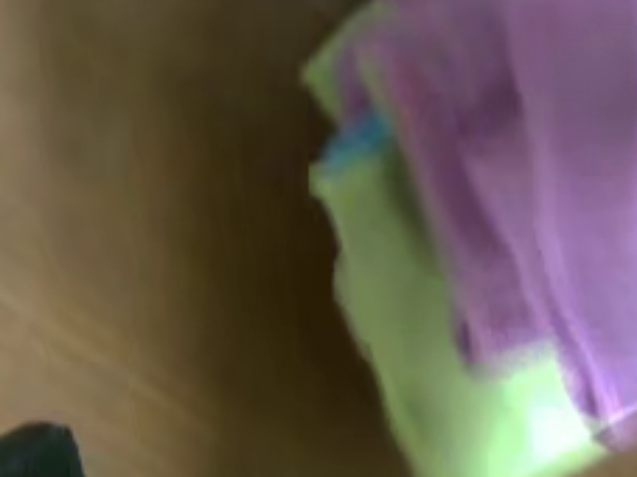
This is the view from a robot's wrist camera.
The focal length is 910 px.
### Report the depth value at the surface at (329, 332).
It's roughly 31.6 centimetres from the lens.

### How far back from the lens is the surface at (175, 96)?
Around 29.2 centimetres.

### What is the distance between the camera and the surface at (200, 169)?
Roughly 29.6 centimetres from the viewpoint.

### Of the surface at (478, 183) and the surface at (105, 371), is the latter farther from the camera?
yes

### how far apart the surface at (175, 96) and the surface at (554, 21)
Looks like 13.3 centimetres.

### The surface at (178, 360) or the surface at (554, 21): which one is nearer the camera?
The surface at (554, 21) is closer.

